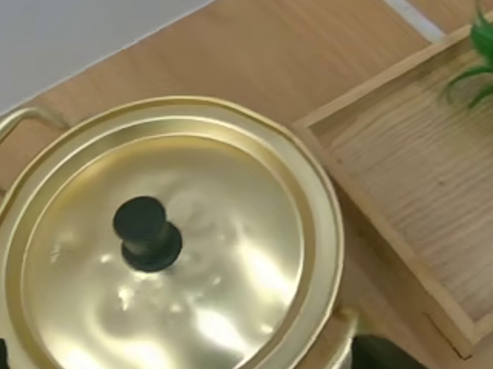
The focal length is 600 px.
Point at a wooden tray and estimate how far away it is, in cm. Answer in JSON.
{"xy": [492, 206], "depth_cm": 33.2}
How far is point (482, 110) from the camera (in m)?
0.36
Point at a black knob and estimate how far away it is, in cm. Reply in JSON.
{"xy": [152, 241], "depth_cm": 25.0}
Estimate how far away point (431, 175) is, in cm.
34.6
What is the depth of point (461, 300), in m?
0.31
